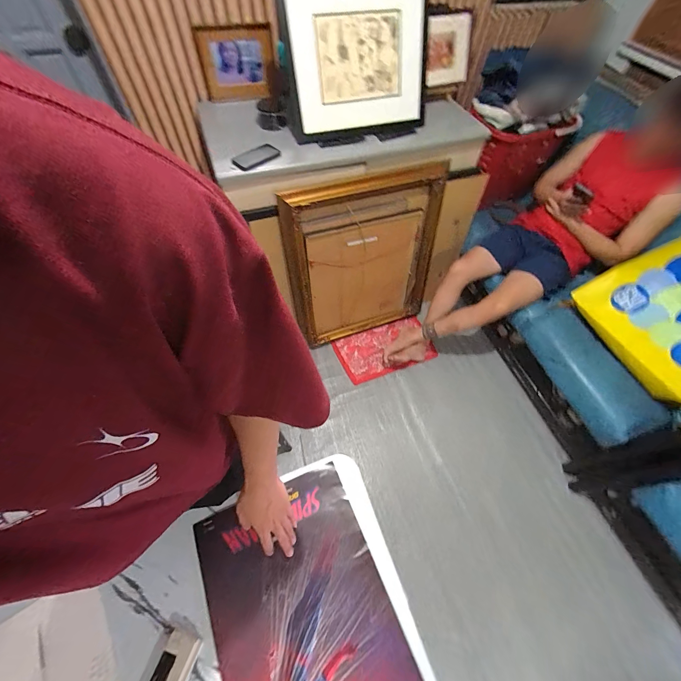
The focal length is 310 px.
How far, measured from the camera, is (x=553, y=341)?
4.094 feet

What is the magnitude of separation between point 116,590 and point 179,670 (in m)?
0.178

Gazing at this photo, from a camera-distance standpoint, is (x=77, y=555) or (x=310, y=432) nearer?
(x=77, y=555)

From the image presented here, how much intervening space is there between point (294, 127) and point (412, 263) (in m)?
0.744

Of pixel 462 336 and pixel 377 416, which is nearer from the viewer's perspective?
pixel 377 416

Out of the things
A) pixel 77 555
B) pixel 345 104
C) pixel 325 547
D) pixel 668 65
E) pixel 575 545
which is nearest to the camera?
pixel 77 555

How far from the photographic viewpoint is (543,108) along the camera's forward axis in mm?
1329

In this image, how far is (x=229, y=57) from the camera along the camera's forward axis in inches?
45.30

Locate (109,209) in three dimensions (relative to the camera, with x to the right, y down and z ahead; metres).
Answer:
(-0.089, -0.051, 0.120)

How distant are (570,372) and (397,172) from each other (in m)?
0.995

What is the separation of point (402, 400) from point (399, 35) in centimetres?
135.8

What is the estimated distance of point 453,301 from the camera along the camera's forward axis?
1433 mm

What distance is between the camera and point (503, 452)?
137.1cm

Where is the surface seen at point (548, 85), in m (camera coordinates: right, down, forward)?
(0.830, -1.016, 1.245)

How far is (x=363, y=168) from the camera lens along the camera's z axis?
1.098m

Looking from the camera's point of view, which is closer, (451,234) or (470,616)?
(470,616)

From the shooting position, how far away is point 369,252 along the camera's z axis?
1335 millimetres

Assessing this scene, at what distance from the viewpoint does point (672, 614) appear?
109.2 cm

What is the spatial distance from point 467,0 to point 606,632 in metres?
2.365

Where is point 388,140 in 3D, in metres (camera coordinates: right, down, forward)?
(0.174, -0.722, 1.126)

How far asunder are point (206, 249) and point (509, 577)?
160.1cm

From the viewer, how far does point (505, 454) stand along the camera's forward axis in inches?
53.78

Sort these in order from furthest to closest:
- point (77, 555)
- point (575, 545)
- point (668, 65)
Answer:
point (668, 65) > point (575, 545) > point (77, 555)
